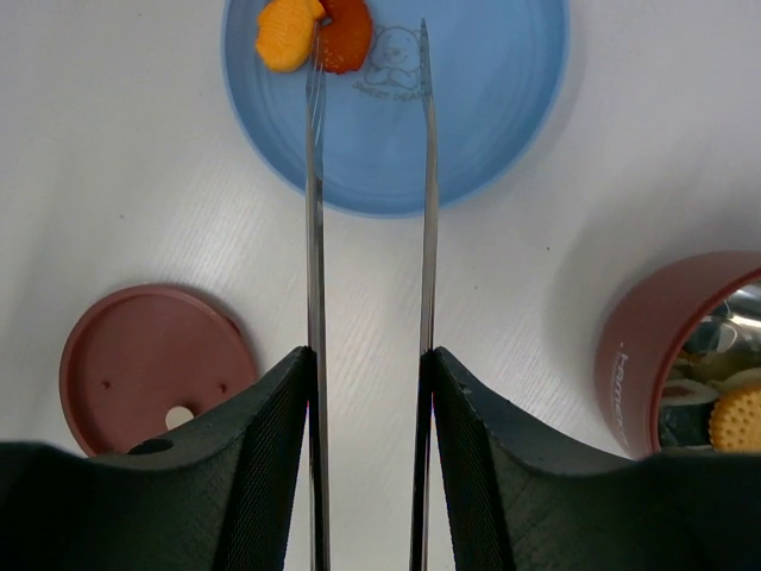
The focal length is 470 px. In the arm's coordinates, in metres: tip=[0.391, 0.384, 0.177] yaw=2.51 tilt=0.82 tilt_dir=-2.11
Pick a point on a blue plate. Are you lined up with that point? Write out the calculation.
Blue plate: pixel (497, 50)
Going straight down, the gripper lands at: (395, 307)
Gap right in the picture ≈ 0.062 m
Gap up in the picture ≈ 0.158 m
Picture right, in the arm's axes = (cos(yaw), sin(yaw)) = (cos(2.51), sin(2.51)) = (-0.807, 0.590)
Picture up, in the arm's axes = (-sin(yaw), cos(yaw)) = (-0.590, -0.807)
Move = gap right × picture right + gap up × picture up = 0.062 × (-0.807, 0.590) + 0.158 × (-0.590, -0.807) = (-0.143, -0.091) m
Target = tip + move = (0.391, 0.384) + (-0.143, -0.091) = (0.248, 0.293) m
Distance to move = √((-0.143)² + (-0.091)²) = 0.169 m
Lined up (within 0.02 m)? 0.169 ≥ 0.02, so no
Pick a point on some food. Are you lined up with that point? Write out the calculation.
Food: pixel (287, 20)
Going straight down, the gripper lands at: (395, 307)
Gap right in the picture ≈ -0.064 m
Gap up in the picture ≈ 0.172 m
Picture right, in the arm's axes = (cos(yaw), sin(yaw)) = (cos(2.51), sin(2.51)) = (-0.807, 0.590)
Picture up, in the arm's axes = (-sin(yaw), cos(yaw)) = (-0.590, -0.807)
Move = gap right × picture right + gap up × picture up = -0.064 × (-0.807, 0.590) + 0.172 × (-0.590, -0.807) = (-0.050, -0.177) m
Target = tip + move = (0.391, 0.384) + (-0.050, -0.177) = (0.341, 0.207) m
Distance to move = √((-0.050)² + (-0.177)²) = 0.184 m
Lined up (within 0.02 m)? 0.184 ≥ 0.02, so no
